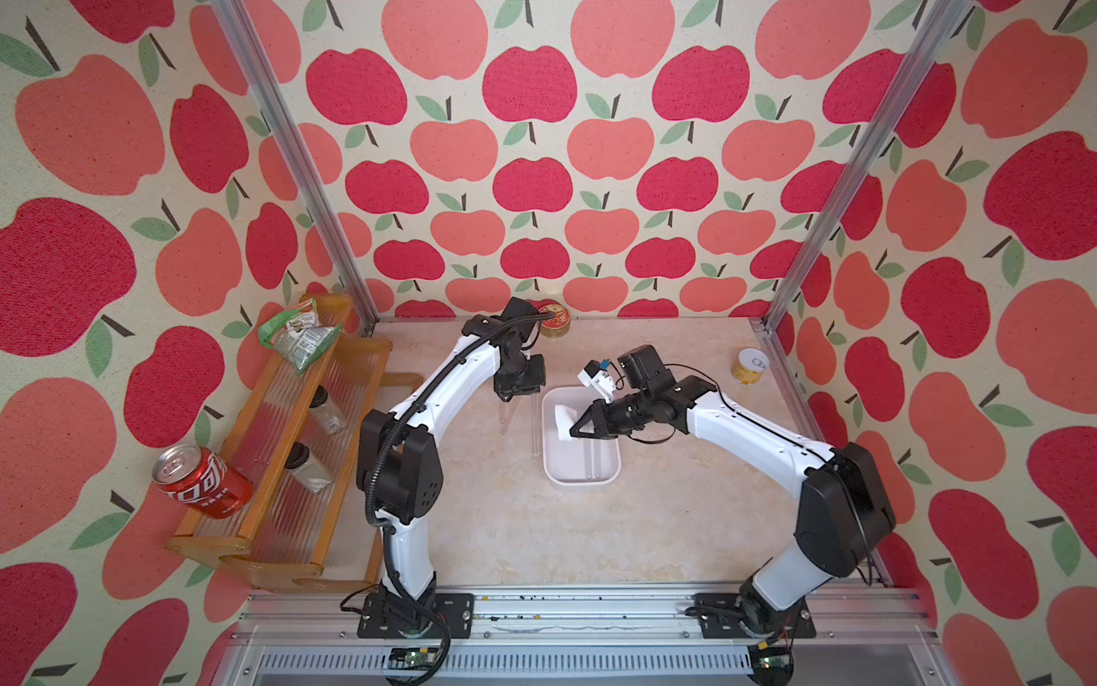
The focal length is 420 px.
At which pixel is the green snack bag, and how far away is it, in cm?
(297, 334), 74.3 cm
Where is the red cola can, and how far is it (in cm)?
(199, 477), 51.6 cm
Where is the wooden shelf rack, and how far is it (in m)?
(282, 444), 0.656 m
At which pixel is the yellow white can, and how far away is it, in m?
(751, 365), 1.057 m
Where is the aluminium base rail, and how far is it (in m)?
(556, 638), 0.743 m
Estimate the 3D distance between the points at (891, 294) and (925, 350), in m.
0.14
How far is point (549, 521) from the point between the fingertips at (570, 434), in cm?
20.6
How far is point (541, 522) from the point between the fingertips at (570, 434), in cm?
21.1
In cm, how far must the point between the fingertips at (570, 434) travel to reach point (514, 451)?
21.2
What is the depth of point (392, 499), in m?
0.51
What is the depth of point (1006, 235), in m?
0.62
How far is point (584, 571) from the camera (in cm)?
80.4
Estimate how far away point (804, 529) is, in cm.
48.1
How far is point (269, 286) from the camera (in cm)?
82.1
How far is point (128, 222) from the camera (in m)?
0.54
